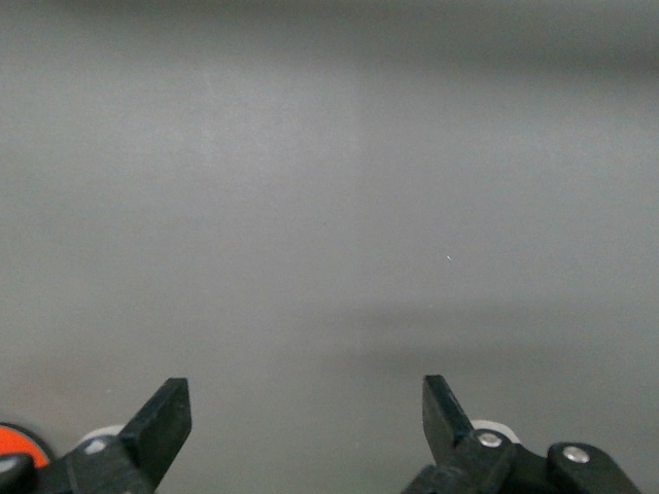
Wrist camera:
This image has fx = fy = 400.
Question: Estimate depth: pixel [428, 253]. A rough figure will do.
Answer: Roughly 0.59 m.

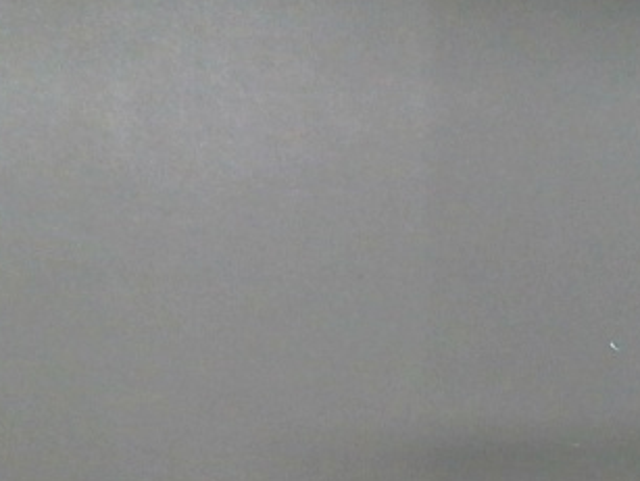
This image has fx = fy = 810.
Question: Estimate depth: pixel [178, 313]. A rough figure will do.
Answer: Roughly 0.58 m.

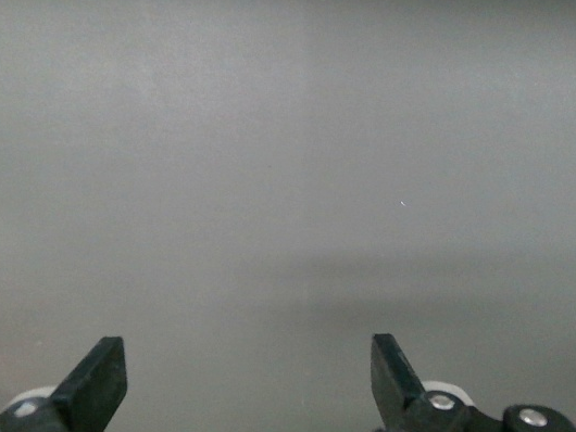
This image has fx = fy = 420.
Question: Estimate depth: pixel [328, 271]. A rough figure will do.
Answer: Roughly 0.60 m.

